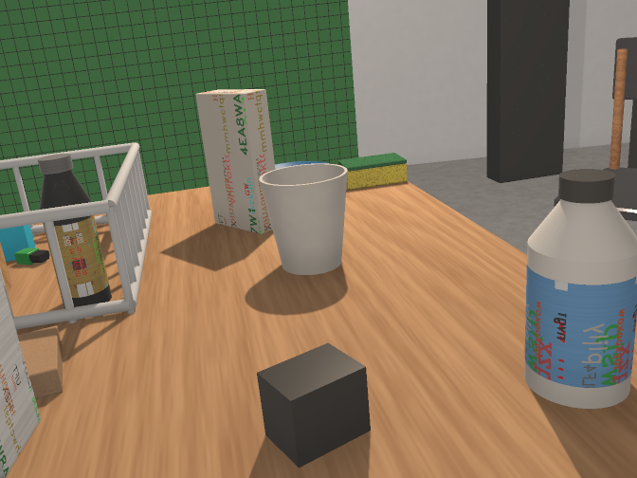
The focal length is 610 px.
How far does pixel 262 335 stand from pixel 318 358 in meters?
0.140

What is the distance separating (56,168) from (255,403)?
29.9 cm

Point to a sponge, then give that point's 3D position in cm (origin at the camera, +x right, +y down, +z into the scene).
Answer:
(374, 170), at (8.5, -10.4, 92.2)

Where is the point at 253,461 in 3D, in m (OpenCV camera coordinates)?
(-0.039, 0.133, 0.361)

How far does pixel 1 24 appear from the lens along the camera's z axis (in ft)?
3.391

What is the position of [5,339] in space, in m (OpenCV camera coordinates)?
(-0.201, 0.064, 0.379)

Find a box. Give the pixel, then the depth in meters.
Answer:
(237,155), 0.746 meters

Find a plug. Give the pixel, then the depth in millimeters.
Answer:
(31, 256), 726 millimeters

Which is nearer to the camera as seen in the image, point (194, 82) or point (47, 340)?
point (47, 340)

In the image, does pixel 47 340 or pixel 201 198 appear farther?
pixel 201 198

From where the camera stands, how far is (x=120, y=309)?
567 millimetres

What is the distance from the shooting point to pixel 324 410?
1.160ft

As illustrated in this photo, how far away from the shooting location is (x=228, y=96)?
72.3cm

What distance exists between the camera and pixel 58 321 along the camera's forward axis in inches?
21.96

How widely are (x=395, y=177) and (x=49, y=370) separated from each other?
2.016ft

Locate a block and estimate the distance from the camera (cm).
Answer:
(314, 403), 34.8 cm

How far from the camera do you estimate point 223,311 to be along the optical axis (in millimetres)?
560

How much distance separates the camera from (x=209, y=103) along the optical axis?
0.754 metres

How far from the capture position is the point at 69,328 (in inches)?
21.77

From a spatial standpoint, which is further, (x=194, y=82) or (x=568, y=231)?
(x=194, y=82)

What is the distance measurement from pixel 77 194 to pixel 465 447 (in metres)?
0.408
